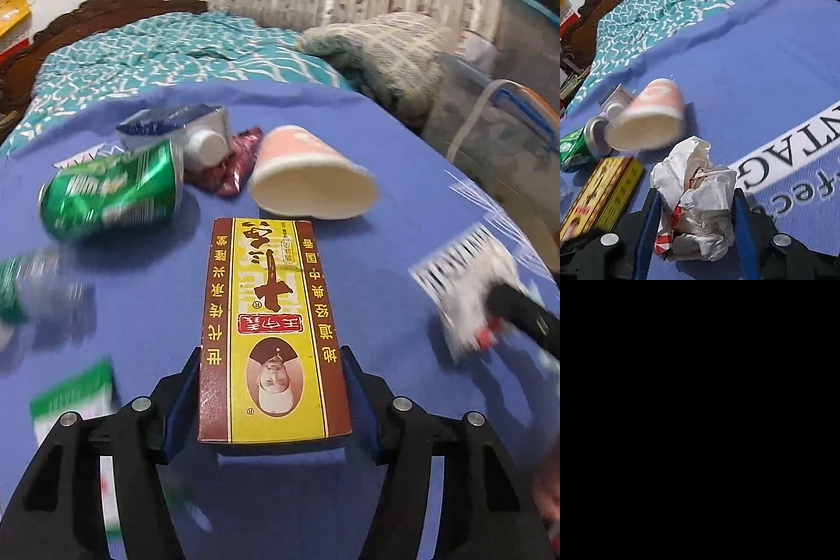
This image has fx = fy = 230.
[request] Would you say the crumpled white wrapper located at column 695, row 201 is behind the point at column 628, row 97, depth-wise, from the camera's view? (Y/N)
[reply] N
[request] For this image, determine the depth of the point at column 834, row 93. No need to be exact.
[reply] Approx. 7 inches
[request] What distance separates the point at column 689, row 265 from the crumpled white wrapper located at column 695, row 201? No need to be exact.
[reply] Approx. 3 inches
[request] What's the distance from my viewpoint to the point at column 642, row 217? No need to be exact.
[reply] Approx. 4 inches
[request] How far away does the point at column 666, row 140 sit from the point where this was shot? No need to be exact.
[reply] Approx. 9 inches
[request] the point at column 821, row 63 vs the point at column 570, row 10, which is further away
[reply] The point at column 570, row 10
[request] Need depth of the point at column 689, row 265 from the camera. No need to be exact.
[reply] Approx. 6 inches
